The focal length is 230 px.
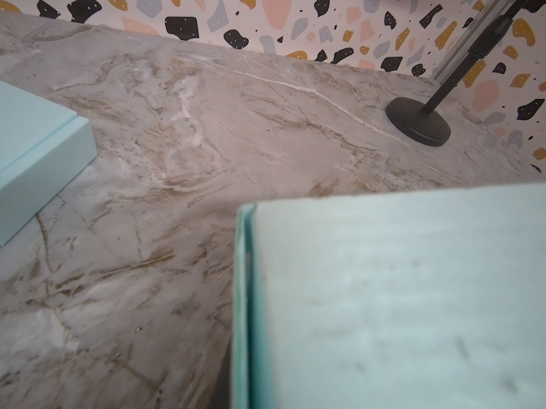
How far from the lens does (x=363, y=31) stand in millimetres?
537

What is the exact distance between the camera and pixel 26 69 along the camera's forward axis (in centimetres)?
24.3

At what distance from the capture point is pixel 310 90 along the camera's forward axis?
41.8 cm

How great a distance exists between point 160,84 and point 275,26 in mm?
283

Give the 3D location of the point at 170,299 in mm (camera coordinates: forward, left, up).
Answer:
(159, 76, -65)

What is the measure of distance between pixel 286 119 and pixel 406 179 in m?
0.185

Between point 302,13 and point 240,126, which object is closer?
point 240,126

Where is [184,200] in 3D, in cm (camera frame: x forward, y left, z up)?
(21.0, 8.4, 0.3)

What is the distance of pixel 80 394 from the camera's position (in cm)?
11.6

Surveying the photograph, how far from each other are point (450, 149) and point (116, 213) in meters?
0.519

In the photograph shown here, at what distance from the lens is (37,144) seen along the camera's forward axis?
5.89 inches

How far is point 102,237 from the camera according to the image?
167 mm

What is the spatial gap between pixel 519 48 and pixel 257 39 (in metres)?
0.573

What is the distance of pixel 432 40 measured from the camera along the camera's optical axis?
616mm

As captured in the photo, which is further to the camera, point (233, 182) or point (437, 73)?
point (437, 73)

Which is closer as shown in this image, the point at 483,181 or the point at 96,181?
the point at 96,181

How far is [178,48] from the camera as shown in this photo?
36.7 cm
